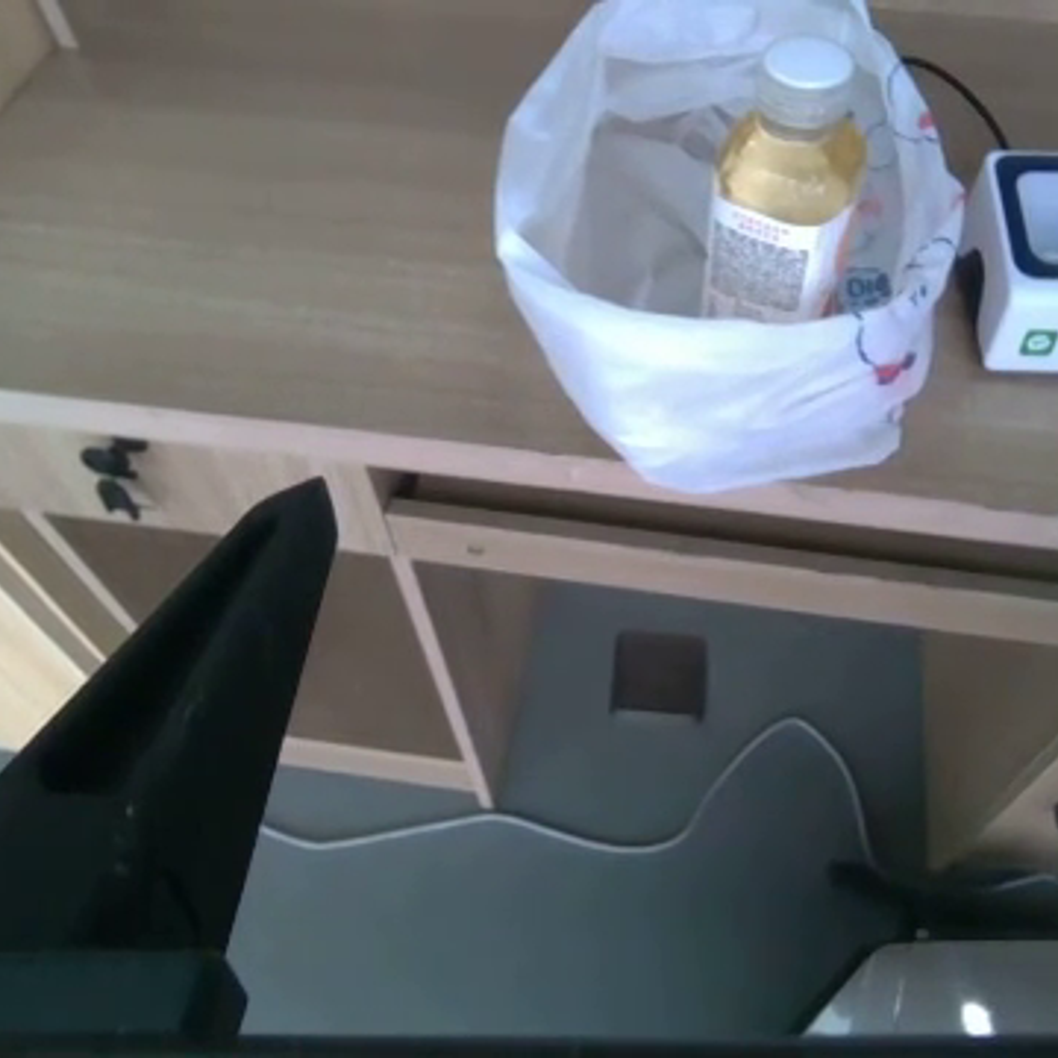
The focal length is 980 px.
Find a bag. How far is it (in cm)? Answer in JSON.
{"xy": [736, 401], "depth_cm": 42.2}
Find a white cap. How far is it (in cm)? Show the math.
Location: (806, 72)
Edges: (759, 82), (847, 82)
Size in the image = 847 − 759 = 88 px
Actual size ≈ 3.5 cm
Distance = focal length × actual size ÷ size in the image = 980 × 3.5 ÷ 88 = 39.0 cm
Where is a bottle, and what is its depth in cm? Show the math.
Location: (794, 157)
Edges: (715, 171), (858, 186)
Size in the image = √((858 − 715)² + (186 − 171)²) = 144 px
Actual size ≈ 6.1 cm
Distance = focal length × actual size ÷ size in the image = 980 × 6.1 ÷ 144 = 41.5 cm
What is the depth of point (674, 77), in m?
0.601
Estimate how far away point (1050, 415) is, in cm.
51.6
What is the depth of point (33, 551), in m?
0.730
